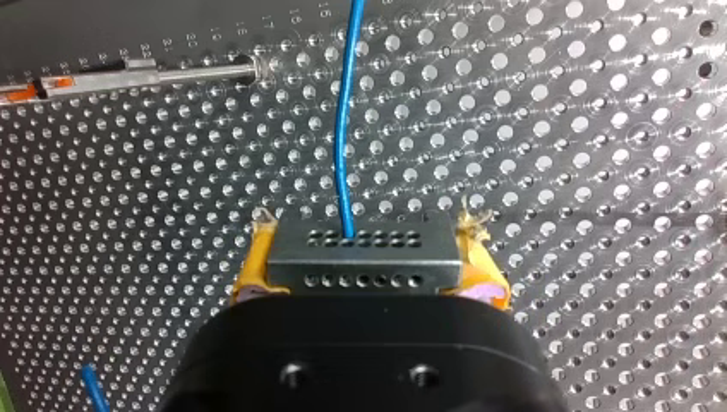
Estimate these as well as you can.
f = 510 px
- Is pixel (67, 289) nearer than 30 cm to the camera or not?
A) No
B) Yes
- A) No
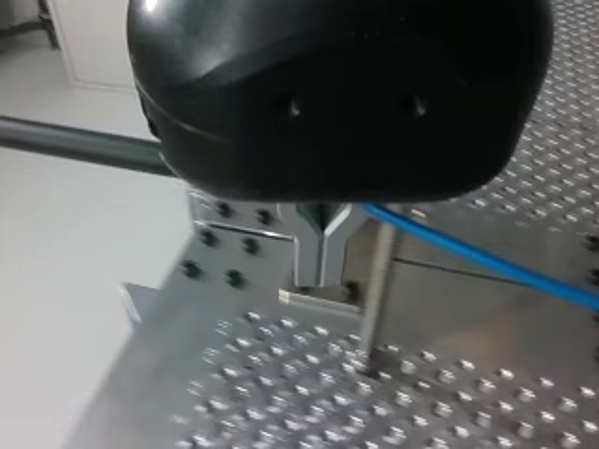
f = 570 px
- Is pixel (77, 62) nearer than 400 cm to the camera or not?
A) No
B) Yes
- B) Yes
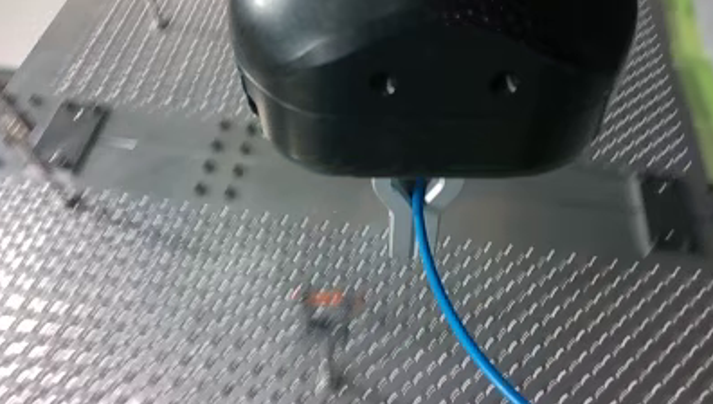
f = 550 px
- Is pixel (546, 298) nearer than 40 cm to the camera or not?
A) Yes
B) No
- B) No
